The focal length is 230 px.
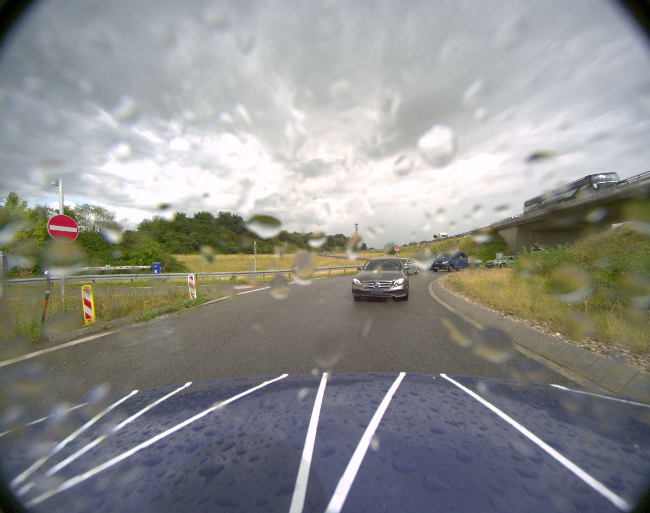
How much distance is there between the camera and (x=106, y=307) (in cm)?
675

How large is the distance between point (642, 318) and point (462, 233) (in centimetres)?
6930

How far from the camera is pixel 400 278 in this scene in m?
7.64

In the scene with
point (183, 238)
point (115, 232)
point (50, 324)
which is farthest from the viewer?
point (183, 238)

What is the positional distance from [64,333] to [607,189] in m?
36.2

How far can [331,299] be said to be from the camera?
8893 millimetres

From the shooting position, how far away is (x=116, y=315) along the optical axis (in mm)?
6258

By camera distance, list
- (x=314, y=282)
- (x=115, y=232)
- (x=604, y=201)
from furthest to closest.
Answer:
(x=115, y=232) → (x=604, y=201) → (x=314, y=282)

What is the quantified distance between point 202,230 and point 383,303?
279 ft

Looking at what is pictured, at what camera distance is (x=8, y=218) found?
71.7ft

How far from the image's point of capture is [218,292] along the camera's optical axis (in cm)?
971

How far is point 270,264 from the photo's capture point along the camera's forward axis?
4656 cm

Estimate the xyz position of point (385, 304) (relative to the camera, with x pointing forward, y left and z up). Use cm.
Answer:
(752, -194, -150)

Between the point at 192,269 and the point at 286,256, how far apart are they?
32.0m

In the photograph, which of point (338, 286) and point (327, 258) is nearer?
point (338, 286)

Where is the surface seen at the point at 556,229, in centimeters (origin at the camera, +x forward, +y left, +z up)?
(3504, -3533, 453)

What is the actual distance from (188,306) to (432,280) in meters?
13.6

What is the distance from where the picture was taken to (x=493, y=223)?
44796 millimetres

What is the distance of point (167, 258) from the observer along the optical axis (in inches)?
1140

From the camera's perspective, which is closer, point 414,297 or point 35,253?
point 414,297

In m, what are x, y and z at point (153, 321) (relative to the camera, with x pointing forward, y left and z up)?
(6.47, 4.91, -1.76)

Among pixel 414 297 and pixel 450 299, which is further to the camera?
pixel 414 297

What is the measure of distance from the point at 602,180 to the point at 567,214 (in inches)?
227
